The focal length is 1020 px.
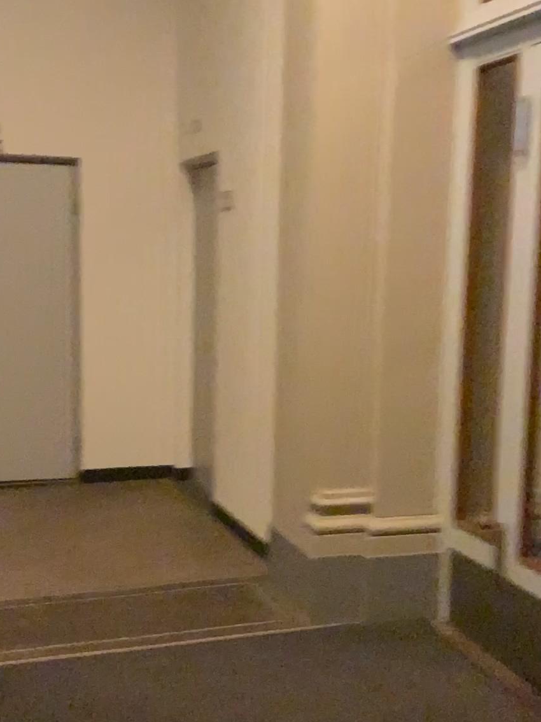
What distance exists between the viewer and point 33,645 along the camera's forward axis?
3.68 metres

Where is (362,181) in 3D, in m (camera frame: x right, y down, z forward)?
(0.35, -0.68, 3.91)

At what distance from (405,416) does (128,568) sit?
1.52 meters

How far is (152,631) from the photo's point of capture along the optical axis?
153 inches

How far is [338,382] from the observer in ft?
13.3

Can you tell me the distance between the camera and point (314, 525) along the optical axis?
13.2 ft

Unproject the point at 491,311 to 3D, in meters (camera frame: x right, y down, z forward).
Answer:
(0.89, -0.20, 4.12)

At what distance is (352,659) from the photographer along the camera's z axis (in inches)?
145

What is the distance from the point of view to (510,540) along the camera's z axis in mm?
3844

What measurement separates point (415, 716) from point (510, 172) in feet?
6.84

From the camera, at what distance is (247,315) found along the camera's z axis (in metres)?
4.68

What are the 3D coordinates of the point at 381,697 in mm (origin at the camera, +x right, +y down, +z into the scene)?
(367, 1114, 3353)

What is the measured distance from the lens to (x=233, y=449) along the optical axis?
196 inches

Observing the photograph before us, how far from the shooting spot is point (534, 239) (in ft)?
12.9
